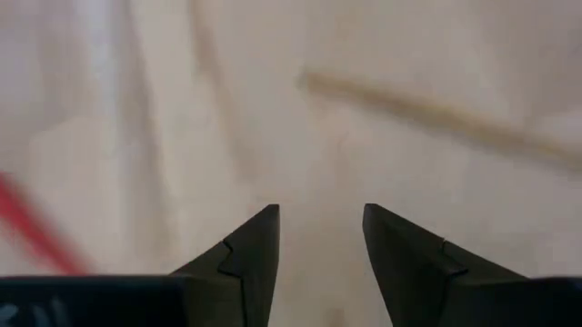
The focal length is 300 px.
which nearer pixel column 478, row 57 vs pixel column 168, row 45	Pixel column 478, row 57.
pixel column 168, row 45 to pixel column 53, row 238 straight line	13.1 centimetres.
sensor-to-pixel column 142, row 80 distance	17.8 centimetres.
pixel column 73, row 202 z-depth	17.0 centimetres.
range to pixel column 53, row 238	16.7 centimetres.
Distance (pixel column 142, row 80, pixel column 478, row 57)	18.6 centimetres.
pixel column 165, row 16 depth from viewpoint	18.4 centimetres.
measured depth of pixel column 18, row 159	18.3 centimetres.
